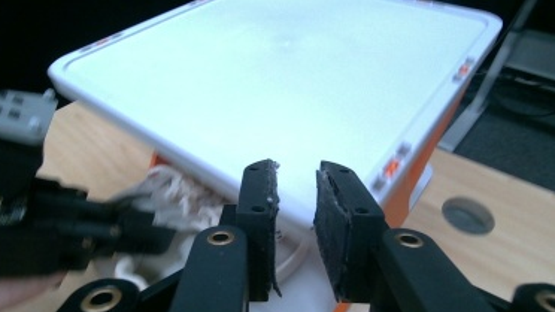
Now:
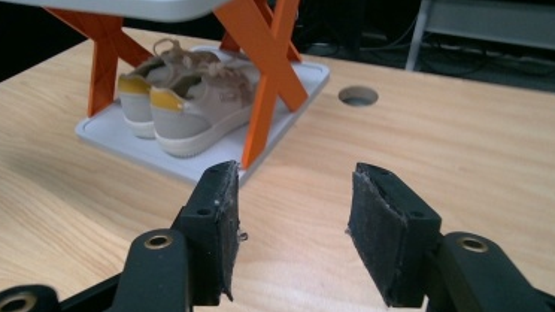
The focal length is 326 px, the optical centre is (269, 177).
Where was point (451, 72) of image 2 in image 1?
[523, 112]
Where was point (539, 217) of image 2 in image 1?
out of view
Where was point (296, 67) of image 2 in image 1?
hidden
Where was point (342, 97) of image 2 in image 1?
[446, 212]
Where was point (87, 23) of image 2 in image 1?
hidden
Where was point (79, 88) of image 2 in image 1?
hidden
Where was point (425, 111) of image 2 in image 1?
out of view
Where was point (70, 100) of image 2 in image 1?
[126, 154]
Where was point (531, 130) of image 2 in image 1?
out of view
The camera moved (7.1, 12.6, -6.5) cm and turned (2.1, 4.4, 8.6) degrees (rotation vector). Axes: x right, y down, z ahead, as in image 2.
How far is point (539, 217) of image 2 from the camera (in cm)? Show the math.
Match in image 1: out of view, so can't triangulate
Depth by eye ≈ 26.2 cm
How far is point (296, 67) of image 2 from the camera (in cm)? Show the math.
Match in image 1: hidden, so can't triangulate
Depth by eye ≈ 45.5 cm
